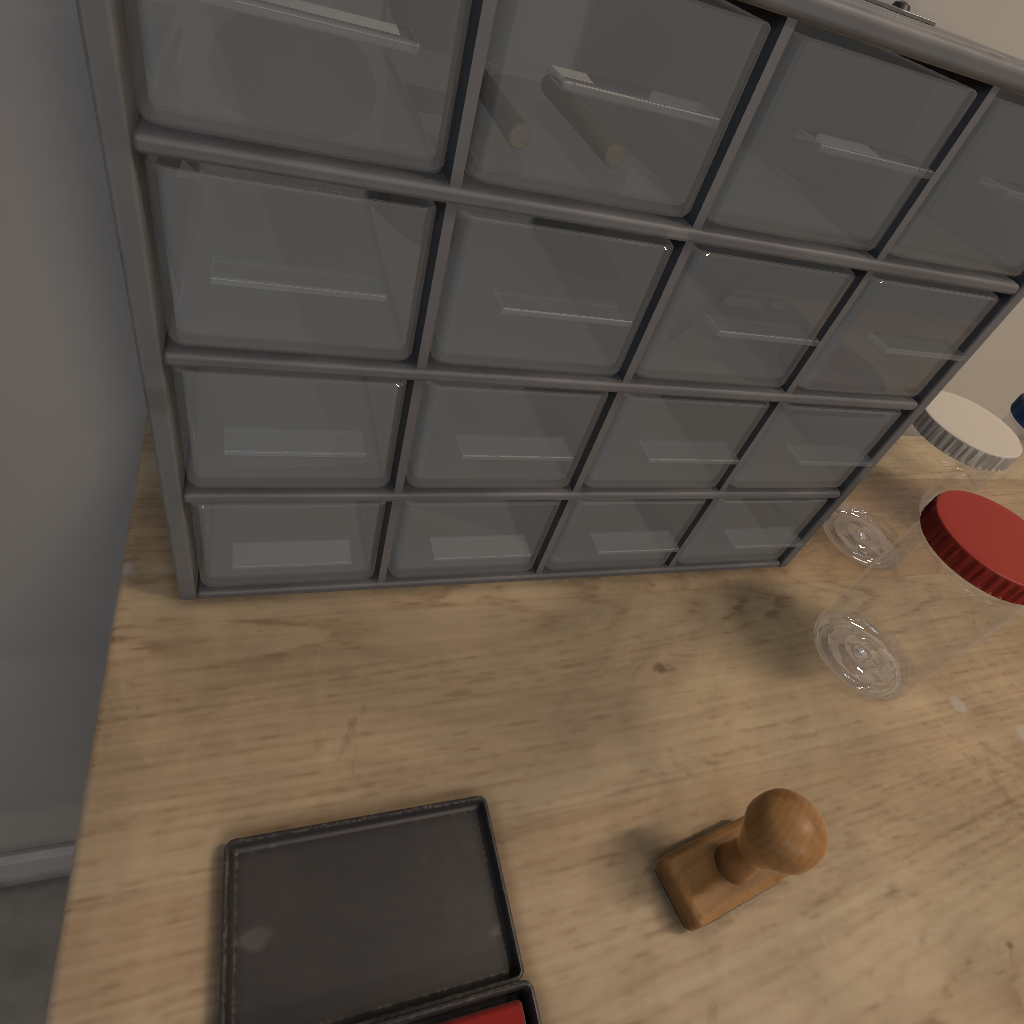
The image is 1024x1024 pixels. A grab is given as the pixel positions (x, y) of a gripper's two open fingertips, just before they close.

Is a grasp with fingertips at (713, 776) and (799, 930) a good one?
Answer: Yes

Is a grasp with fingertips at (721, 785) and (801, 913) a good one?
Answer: Yes

